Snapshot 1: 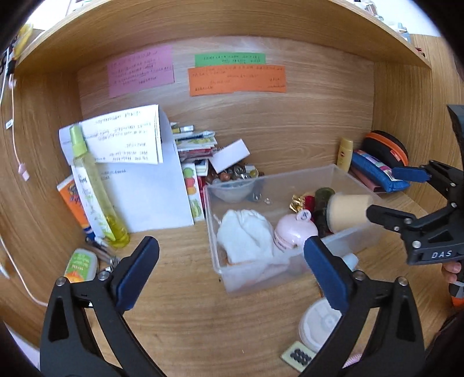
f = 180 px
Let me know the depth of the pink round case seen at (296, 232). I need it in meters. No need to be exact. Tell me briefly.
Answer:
0.22 m.
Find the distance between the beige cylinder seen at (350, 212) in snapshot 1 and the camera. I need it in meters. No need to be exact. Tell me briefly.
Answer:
About 0.21 m from the camera.
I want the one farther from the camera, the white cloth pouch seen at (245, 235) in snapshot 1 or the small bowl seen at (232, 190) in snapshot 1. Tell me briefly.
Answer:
The small bowl, it's more distant.
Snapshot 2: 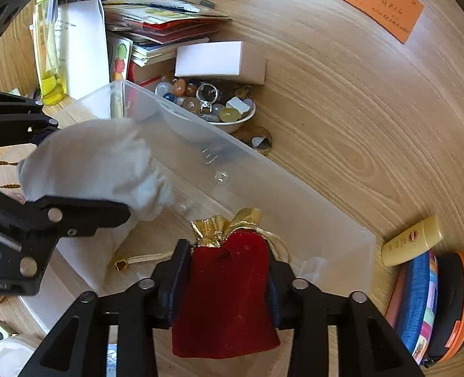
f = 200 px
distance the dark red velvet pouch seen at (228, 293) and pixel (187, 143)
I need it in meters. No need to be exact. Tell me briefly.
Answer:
The distance is about 0.12 m.
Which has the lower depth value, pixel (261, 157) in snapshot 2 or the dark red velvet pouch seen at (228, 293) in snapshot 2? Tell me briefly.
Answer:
The closer one is the dark red velvet pouch seen at (228, 293) in snapshot 2.
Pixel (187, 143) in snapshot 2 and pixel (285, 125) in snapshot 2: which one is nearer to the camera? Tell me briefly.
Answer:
Pixel (187, 143) in snapshot 2, I think.
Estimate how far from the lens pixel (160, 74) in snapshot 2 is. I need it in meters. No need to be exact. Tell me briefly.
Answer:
Approximately 0.19 m.
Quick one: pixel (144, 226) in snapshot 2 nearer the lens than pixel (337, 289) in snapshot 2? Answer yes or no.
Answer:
No.
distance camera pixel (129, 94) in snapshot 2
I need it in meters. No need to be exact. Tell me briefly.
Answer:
The camera is 0.15 m from pixel (129, 94) in snapshot 2.
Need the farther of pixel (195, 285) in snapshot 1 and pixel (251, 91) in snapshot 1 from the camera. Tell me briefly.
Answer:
Pixel (251, 91) in snapshot 1 is the farther one.
